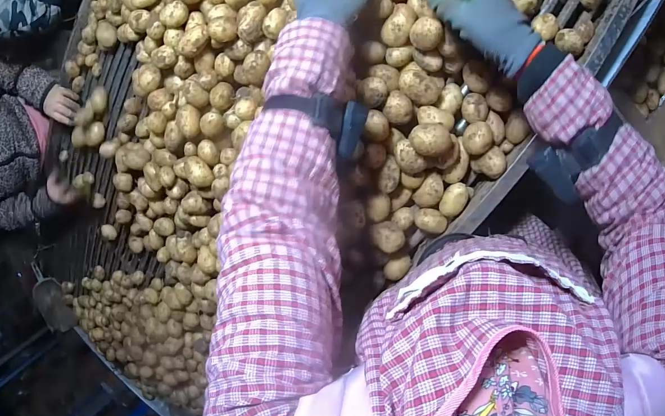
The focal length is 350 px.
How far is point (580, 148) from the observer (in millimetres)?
274

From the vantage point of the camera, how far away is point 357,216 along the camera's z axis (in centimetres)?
53.8

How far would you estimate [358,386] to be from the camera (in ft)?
0.789

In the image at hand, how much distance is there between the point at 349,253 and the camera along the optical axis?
0.571m

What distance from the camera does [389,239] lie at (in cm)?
52.6

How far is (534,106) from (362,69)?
0.270 metres

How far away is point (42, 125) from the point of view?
30.66 inches

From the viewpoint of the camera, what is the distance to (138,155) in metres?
0.657

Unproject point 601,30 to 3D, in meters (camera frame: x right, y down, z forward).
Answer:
(0.425, -0.261, 0.360)

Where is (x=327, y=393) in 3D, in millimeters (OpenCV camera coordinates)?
(-3, 132, 221)

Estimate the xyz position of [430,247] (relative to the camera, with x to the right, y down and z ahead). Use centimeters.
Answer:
(15.3, 6.3, 52.1)

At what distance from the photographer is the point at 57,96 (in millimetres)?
696

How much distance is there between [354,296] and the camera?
1.992ft

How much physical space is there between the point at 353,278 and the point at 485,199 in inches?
10.19
